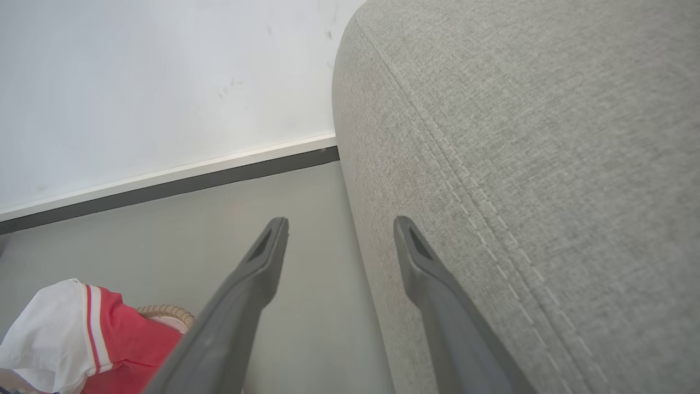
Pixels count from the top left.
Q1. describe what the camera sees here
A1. Two open grey gripper jaws point over a grey floor, with a grey upholstered piece on the right, a pale wall behind, and red and white cloth by a woven rim at lower left.

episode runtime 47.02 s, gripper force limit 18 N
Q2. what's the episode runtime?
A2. The episode runtime is 47.02 s.

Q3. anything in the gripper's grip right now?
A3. No, the jaws are open and don't appear to be holding anything.

Q4. Which one is closer up, the pale wall at (x=136, y=82) or point (x=444, y=184)?
A4. Point (x=444, y=184)

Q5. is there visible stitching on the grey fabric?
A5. Yes, along the seam.

